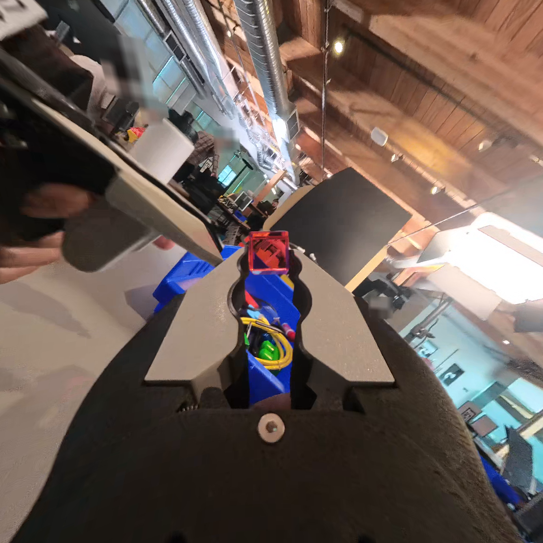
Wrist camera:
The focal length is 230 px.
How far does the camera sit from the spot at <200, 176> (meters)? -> 3.927
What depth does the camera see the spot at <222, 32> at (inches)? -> 183.4
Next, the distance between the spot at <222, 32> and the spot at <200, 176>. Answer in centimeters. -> 333.3
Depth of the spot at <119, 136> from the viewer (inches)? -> 90.5
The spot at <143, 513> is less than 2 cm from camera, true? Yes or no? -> No.
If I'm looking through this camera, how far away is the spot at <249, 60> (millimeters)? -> 4707
